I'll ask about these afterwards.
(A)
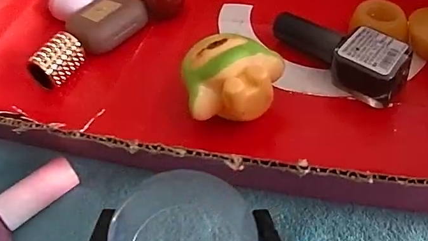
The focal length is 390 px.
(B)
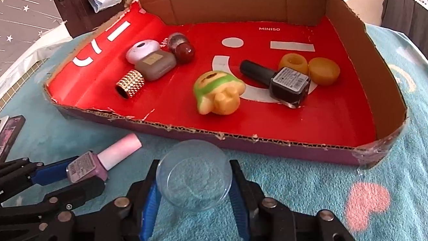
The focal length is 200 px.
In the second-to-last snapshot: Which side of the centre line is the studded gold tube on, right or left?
left
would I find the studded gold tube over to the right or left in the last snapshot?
left
